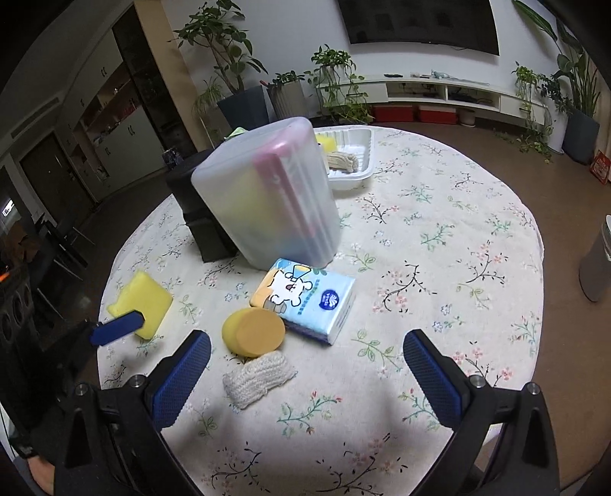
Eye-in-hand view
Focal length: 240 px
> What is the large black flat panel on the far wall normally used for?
It looks like a television, which is used for watching programmes and videos.
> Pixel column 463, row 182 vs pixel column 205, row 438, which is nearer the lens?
Pixel column 205, row 438 is closer to the camera.
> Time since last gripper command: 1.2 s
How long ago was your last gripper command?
1.2 s
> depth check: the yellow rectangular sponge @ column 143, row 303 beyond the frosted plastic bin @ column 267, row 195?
Yes
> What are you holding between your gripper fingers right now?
Nothing, the fingers are open.
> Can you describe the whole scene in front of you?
I'm looking at a round table covered with a floral cloth, holding a frosted plastic container, a white tray, a cartoon-printed pack and a few small soft items. Behind it is a room with potted plants, a low white cabinet and a dark screen on the wall. My open gripper fingers with blue pads are at the bottom of the view.
